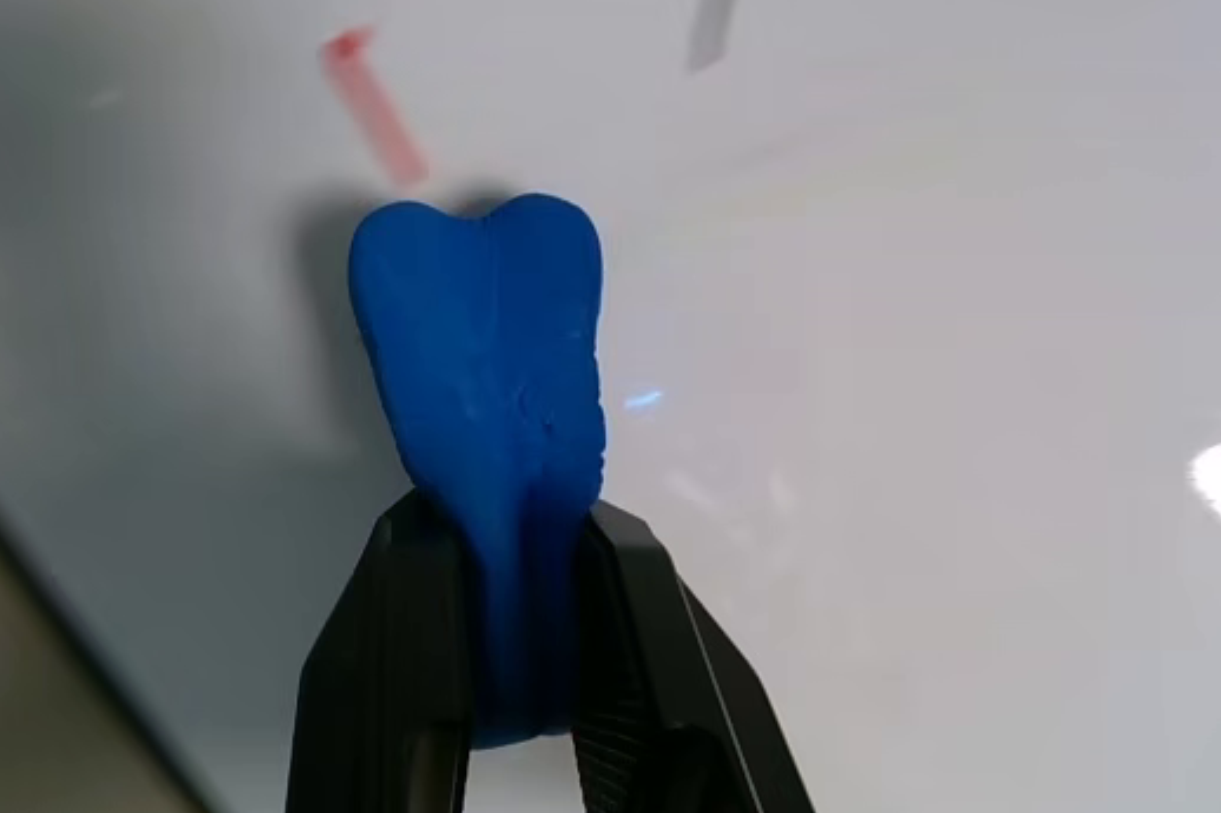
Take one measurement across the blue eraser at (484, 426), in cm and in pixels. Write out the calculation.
Physical size ≈ 6.7 cm
Opposite edges: (471, 219), (506, 741)
Apparent size = √((506 − 471)² + (741 − 219)²) = 523 px
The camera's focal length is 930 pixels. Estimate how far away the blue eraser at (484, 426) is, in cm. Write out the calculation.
Depth = focal length × physical size ÷ apparent size = 930 × 6.7 ÷ 523 = 11.9 cm
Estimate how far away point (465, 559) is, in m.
0.114
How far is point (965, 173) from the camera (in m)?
0.151
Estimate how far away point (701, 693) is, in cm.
9.0
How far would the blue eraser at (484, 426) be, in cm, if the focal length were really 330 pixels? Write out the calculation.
Depth = focal length × physical size ÷ apparent size = 330 × 6.7 ÷ 523 = 4.2 cm
